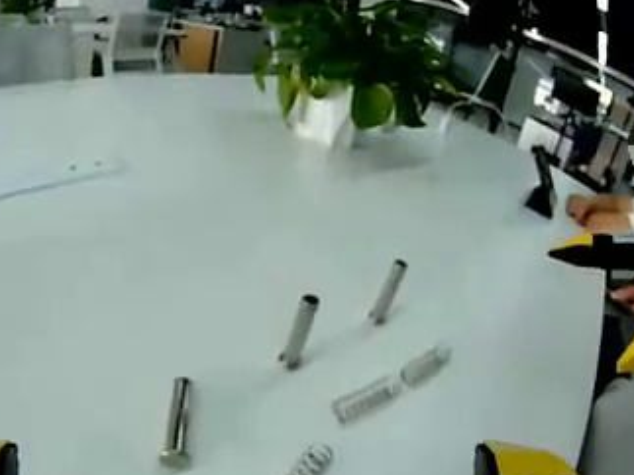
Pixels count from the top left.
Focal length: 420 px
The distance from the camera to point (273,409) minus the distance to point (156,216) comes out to -16 cm.
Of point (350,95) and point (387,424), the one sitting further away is point (350,95).
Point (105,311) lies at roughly 27 cm from the camera.
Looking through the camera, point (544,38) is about 503 cm away.
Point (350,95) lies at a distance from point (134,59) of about 273 cm.
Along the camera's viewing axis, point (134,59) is 275 cm out.
